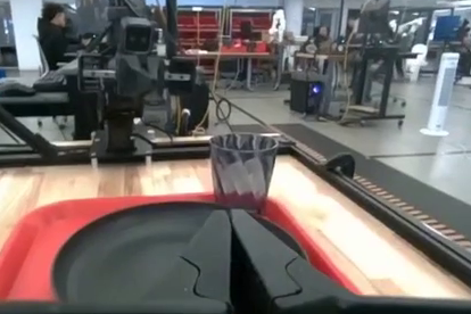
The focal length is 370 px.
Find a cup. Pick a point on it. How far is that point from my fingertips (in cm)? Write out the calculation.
Where the fingertips would meet: pixel (222, 230), depth ≈ 10.9 cm
Cup: pixel (244, 151), depth ≈ 45.7 cm
Ahead = object depth - fingertip depth = 45.7 - 10.9 = 34.8 cm
Right of the fingertips ≈ 6.1 cm
Down from the fingertips ≈ -3.8 cm
Straight-line distance = √(ahead² + right² + down²) = √(34.8² + 6.1² + (-3.8)²) = 35.5 cm
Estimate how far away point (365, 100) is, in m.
4.336
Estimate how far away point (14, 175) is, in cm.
66.6
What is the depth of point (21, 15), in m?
4.219
